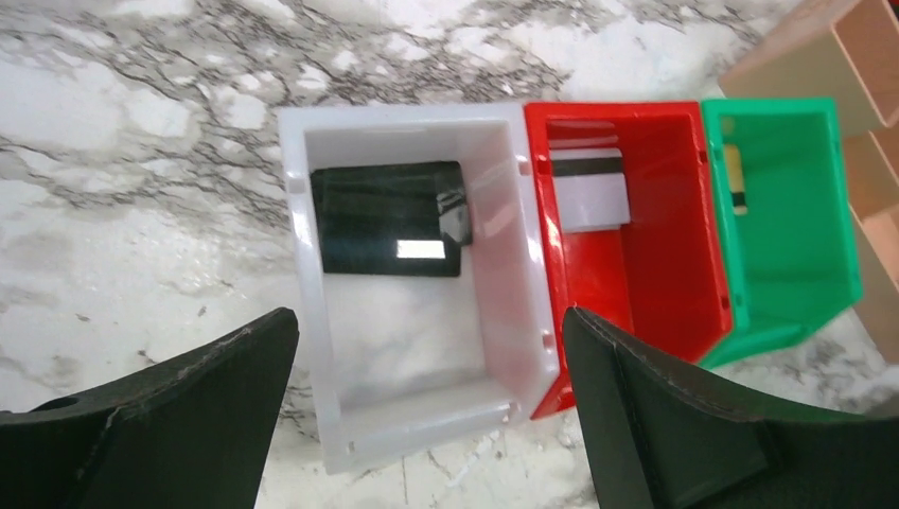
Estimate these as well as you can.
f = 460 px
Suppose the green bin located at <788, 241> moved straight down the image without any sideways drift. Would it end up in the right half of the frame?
Yes

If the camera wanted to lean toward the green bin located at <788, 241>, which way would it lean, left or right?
Right

